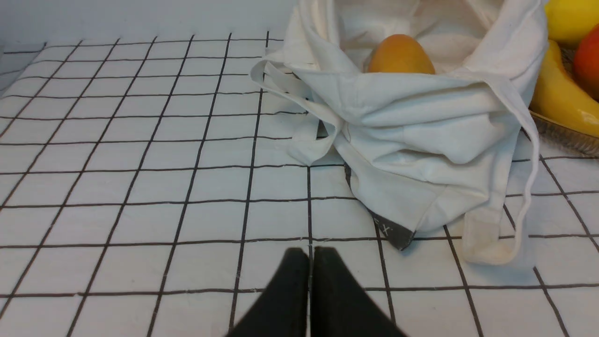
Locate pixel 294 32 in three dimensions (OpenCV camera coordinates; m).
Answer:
(-0.006, -0.120, 0.359)

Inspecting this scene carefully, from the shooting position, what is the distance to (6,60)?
512mm

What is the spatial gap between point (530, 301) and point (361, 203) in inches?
4.72

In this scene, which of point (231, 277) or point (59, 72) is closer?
point (231, 277)

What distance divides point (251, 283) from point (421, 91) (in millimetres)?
173

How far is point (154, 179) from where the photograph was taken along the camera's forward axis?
1.138 feet

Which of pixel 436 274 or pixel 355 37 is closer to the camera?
pixel 436 274

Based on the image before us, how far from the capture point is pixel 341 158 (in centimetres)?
35.6

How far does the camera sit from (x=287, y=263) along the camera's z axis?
0.338 feet

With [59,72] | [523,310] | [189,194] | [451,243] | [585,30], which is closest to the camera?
[523,310]

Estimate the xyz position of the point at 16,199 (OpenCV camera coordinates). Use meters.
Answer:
(-0.224, 0.020, 0.334)

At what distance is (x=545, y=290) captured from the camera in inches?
10.26

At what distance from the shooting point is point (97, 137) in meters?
0.390

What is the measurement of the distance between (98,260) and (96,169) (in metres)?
0.099

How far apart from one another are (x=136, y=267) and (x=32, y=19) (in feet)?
1.381

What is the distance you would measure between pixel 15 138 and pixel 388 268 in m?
0.354

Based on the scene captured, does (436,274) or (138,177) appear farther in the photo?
(138,177)

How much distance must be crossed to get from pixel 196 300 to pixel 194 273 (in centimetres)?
2.1

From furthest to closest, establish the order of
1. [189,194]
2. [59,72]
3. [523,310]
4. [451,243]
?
[59,72] > [189,194] > [451,243] > [523,310]

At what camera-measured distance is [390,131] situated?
31.4cm

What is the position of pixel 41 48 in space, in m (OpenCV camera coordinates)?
(-0.325, -0.157, 0.531)

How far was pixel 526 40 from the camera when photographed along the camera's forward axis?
31.0cm

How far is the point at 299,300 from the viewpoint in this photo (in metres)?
0.086
